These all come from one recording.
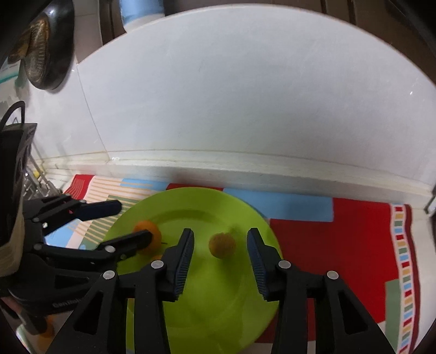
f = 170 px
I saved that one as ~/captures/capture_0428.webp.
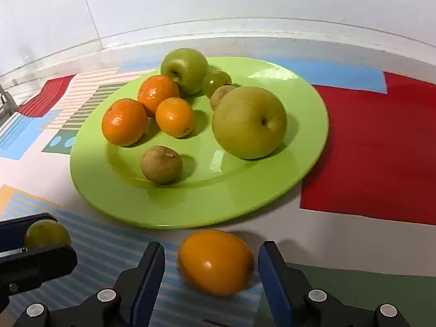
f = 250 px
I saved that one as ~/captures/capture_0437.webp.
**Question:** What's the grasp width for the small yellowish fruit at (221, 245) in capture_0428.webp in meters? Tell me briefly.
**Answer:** The small yellowish fruit at (221, 245) in capture_0428.webp is approximately 0.028 m in width.

